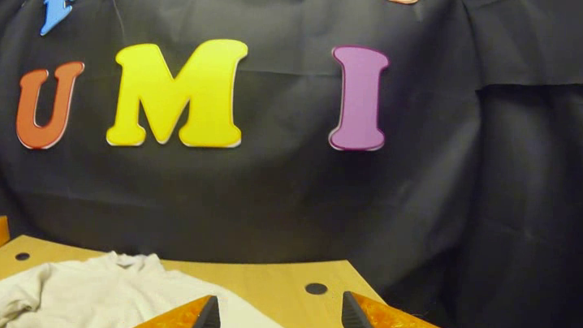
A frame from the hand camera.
Kindly provide the distance between point (434, 268) and point (133, 167).
1) 91.7 centimeters
2) 53.4 centimeters
1)
Kindly provide the distance between point (403, 45) and point (183, 11).
1) 124.9 centimeters
2) 31.0 centimeters
3) 62.2 centimeters
3)
Kindly provide the distance between point (212, 98) and point (429, 265).
1) 141.2 centimeters
2) 79.8 centimeters
3) 441.7 centimeters
4) 249.7 centimeters
2)
How far does point (183, 11) lie from the point of view of this shot?
1) 55.4 centimeters
2) 111.2 centimeters
1)
Please tell me the depth of point (434, 268) as seen from the camera.
1) 65.3 centimeters
2) 32.5 centimeters
3) 46.1 centimeters
4) 23.0 centimeters
1)
What's the distance from my viewpoint to point (83, 176)?
1) 313.6 centimeters
2) 98.0 centimeters
3) 175.3 centimeters
4) 54.8 centimeters
4)
Depth reading at point (403, 45)?
1) 100.2 centimeters
2) 39.1 centimeters
3) 62.6 centimeters
3)
depth of point (429, 265)
1) 30.7 centimeters
2) 139.1 centimeters
3) 65.3 centimeters
4) 14.4 centimeters
3)
